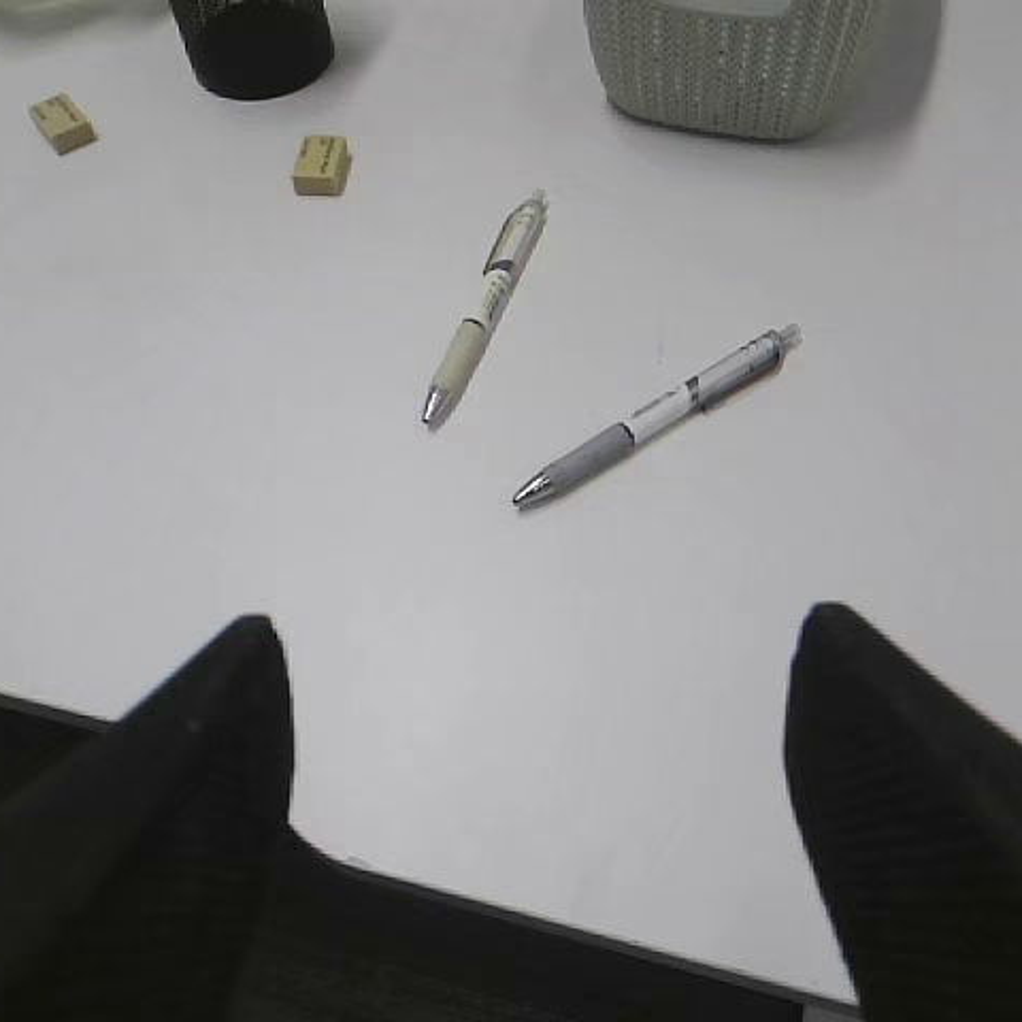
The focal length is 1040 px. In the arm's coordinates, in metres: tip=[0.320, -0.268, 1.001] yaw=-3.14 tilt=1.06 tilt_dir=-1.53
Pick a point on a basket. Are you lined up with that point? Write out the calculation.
Basket: pixel (754, 75)
Spot straight below the gripper: (586, 1014)
Gap right in the picture ≈ 0.091 m
Gap up in the picture ≈ 0.374 m
Picture right, in the arm's axes = (cos(yaw), sin(yaw)) = (cos(-3.14), sin(-3.14)) = (-1.000, -0.002)
Picture up, in the arm's axes = (-sin(yaw), cos(yaw)) = (0.002, -1.000)
Move = gap right × picture right + gap up × picture up = 0.091 × (-1.000, -0.002) + 0.374 × (0.002, -1.000) = (-0.090, -0.374) m
Target = tip + move = (0.320, -0.268) + (-0.090, -0.374) = (0.230, -0.642) m
Distance to move = √((-0.090)² + (-0.374)²) = 0.385 m
Lined up (within 0.02 m)? 0.385 ≥ 0.02, so no
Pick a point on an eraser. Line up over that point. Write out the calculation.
Eraser: pixel (324, 154)
Spot straight below the gripper: (586, 1014)
Gap right in the picture ≈ -0.112 m
Gap up in the picture ≈ 0.372 m
Picture right, in the arm's axes = (cos(yaw), sin(yaw)) = (cos(-3.14), sin(-3.14)) = (-1.000, -0.002)
Picture up, in the arm's axes = (-sin(yaw), cos(yaw)) = (0.002, -1.000)
Move = gap right × picture right + gap up × picture up = -0.112 × (-1.000, -0.002) + 0.372 × (0.002, -1.000) = (0.113, -0.372) m
Target = tip + move = (0.320, -0.268) + (0.113, -0.372) = (0.433, -0.640) m
Distance to move = √(0.113² + (-0.372)²) = 0.389 m
Lined up before moving (within 0.02 m)? 0.389 ≥ 0.02, so no
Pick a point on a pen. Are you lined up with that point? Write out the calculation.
Pen: pixel (759, 356)
Spot straight below the gripper: (586, 1014)
Gap right in the picture ≈ 0.078 m
Gap up in the picture ≈ 0.235 m
Picture right, in the arm's axes = (cos(yaw), sin(yaw)) = (cos(-3.14), sin(-3.14)) = (-1.000, -0.002)
Picture up, in the arm's axes = (-sin(yaw), cos(yaw)) = (0.002, -1.000)
Move = gap right × picture right + gap up × picture up = 0.078 × (-1.000, -0.002) + 0.235 × (0.002, -1.000) = (-0.078, -0.235) m
Target = tip + move = (0.320, -0.268) + (-0.078, -0.235) = (0.242, -0.503) m
Distance to move = √((-0.078)² + (-0.235)²) = 0.248 m
Lined up (within 0.02 m)? 0.248 ≥ 0.02, so no
